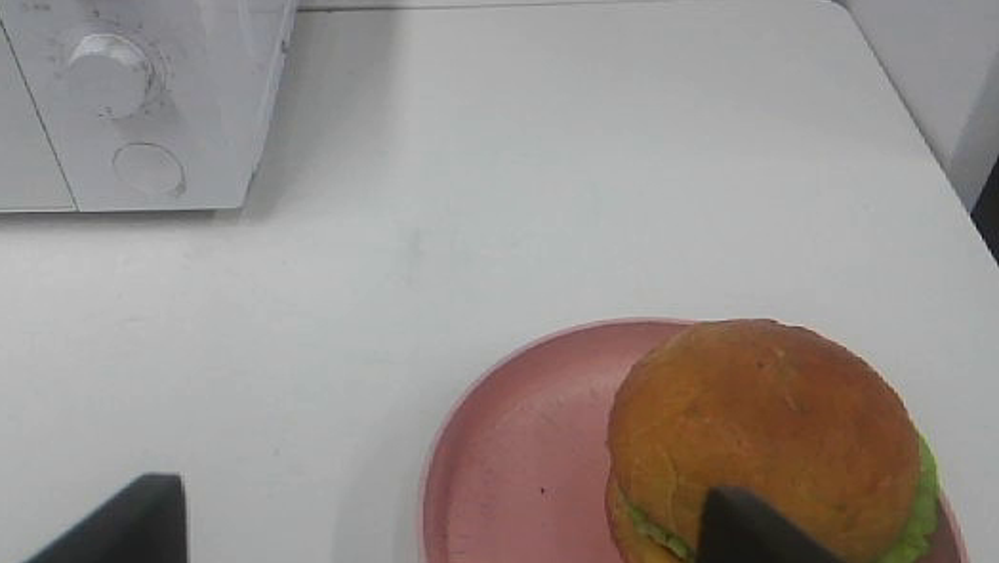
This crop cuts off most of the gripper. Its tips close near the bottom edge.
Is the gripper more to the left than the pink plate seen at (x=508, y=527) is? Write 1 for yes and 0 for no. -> 1
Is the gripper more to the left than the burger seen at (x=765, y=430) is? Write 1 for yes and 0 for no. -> 1
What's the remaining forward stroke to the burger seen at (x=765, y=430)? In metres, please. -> 0.153m
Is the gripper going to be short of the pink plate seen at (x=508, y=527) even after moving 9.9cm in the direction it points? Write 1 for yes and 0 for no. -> 1
